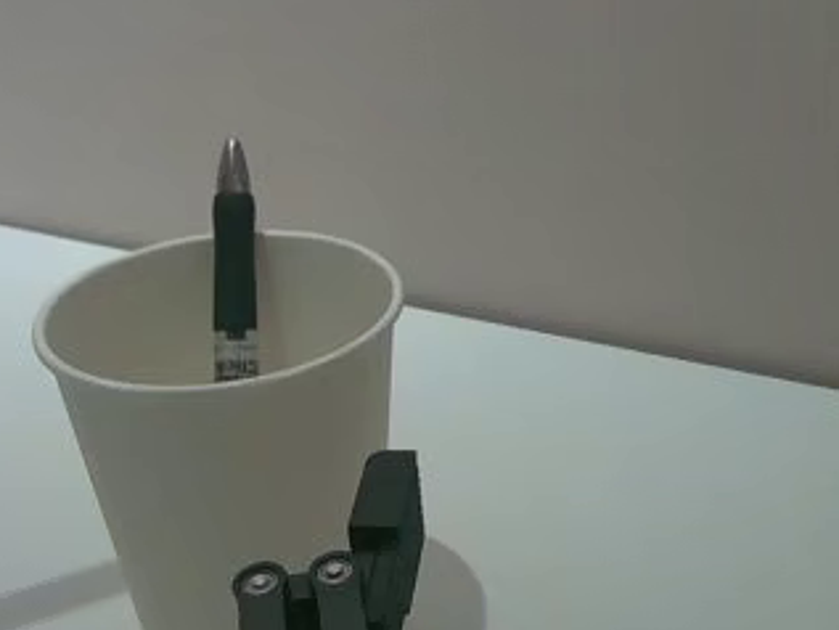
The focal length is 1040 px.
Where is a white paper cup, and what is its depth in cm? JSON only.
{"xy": [215, 477], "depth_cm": 23.2}
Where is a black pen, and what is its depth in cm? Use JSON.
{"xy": [234, 205], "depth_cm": 28.8}
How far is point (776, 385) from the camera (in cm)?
45.4
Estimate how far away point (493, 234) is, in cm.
48.9
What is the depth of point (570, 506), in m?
0.371
